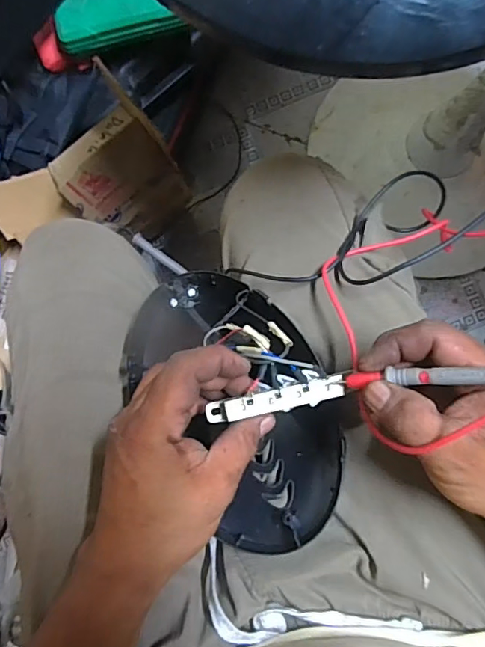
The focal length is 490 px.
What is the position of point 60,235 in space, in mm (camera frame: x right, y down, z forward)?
(-162, -78, 437)

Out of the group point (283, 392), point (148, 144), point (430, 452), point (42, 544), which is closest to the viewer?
point (430, 452)

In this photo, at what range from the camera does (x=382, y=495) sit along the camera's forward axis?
348 millimetres

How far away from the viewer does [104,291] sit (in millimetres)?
408

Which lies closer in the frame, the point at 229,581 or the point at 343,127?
the point at 229,581

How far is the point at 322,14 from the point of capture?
0.254 m

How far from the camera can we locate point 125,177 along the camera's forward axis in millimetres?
737

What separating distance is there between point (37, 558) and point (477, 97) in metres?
0.825

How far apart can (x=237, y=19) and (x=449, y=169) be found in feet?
2.466

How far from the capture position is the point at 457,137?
830 mm

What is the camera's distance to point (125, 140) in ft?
2.259

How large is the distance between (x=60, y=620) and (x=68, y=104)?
0.760 metres

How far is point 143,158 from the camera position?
2.384 feet

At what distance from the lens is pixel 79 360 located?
15.13 inches

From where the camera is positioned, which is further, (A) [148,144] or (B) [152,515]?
(A) [148,144]

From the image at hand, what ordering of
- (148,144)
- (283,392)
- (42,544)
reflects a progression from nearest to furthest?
1. (283,392)
2. (42,544)
3. (148,144)

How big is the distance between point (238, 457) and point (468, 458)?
12.8cm

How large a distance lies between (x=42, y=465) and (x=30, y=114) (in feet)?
2.225

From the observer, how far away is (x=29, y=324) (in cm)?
40.7

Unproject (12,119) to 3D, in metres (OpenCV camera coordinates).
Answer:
(-0.379, -0.336, 0.806)

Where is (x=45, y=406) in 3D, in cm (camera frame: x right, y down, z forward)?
(-15.3, 6.5, 38.3)

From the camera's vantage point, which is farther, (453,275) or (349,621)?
(453,275)

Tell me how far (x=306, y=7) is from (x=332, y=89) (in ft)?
2.732
